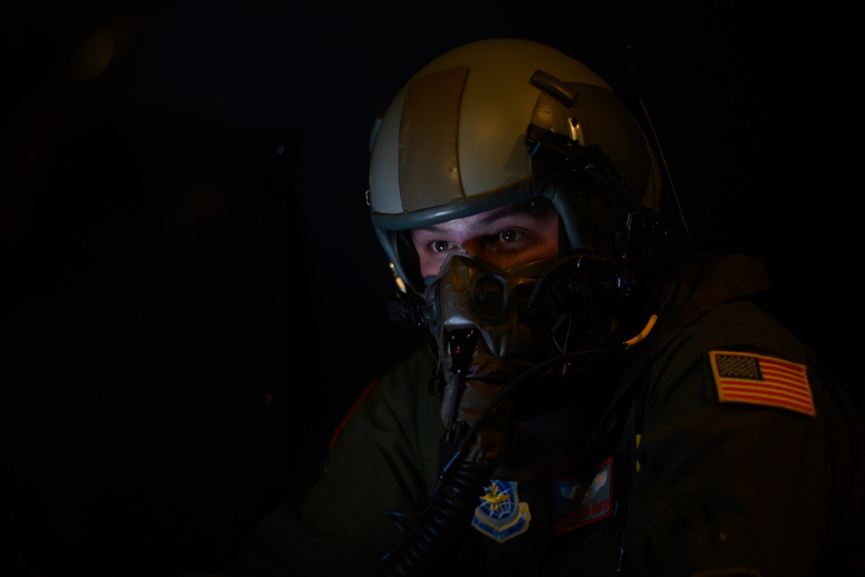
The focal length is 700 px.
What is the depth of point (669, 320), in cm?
67.3
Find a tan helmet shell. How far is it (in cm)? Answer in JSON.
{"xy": [488, 137], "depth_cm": 67.0}
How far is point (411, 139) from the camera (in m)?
0.704
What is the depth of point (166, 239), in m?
0.868
